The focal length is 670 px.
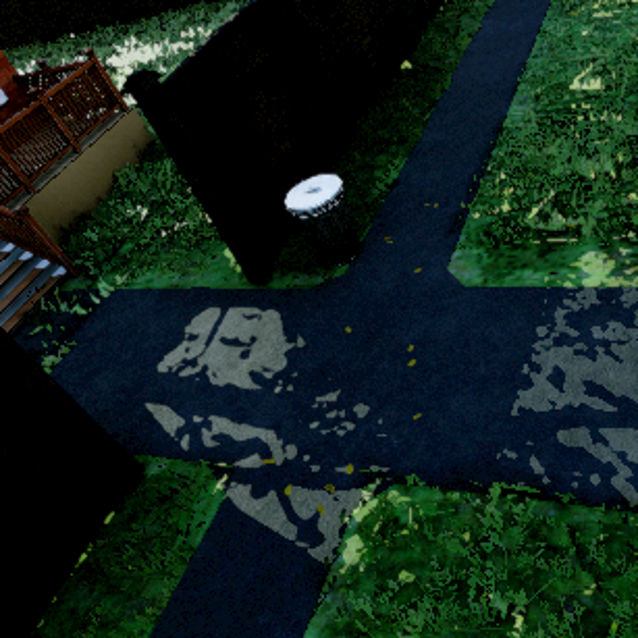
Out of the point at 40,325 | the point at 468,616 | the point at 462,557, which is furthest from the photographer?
the point at 40,325

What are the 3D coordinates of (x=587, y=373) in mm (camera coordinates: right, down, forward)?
(2284, 461, 5325)

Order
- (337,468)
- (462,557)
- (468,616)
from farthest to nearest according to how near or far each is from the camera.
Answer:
(337,468) → (462,557) → (468,616)

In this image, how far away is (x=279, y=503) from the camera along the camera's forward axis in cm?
568

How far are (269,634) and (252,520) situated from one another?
1.00 m

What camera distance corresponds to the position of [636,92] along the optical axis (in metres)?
8.16

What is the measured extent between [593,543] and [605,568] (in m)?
0.18

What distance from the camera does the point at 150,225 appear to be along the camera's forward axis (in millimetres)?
10100

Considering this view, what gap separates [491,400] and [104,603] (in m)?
3.48

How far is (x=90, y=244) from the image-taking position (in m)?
10.6

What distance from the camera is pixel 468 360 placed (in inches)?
234

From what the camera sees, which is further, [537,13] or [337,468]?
[537,13]

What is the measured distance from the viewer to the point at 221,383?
708 centimetres

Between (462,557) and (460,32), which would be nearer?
(462,557)

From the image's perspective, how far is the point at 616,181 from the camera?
6.85 metres

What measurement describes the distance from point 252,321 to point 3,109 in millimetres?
7643

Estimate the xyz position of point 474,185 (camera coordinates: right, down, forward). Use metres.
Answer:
(1.95, -1.64, 7.92)

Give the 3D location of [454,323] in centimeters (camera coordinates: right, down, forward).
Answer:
(135, 4, 636)

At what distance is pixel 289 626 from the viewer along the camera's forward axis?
15.9 ft

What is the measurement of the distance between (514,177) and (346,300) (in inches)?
102

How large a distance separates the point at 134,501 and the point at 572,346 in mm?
4145

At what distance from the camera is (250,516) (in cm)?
572

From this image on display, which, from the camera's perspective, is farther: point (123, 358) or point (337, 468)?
point (123, 358)
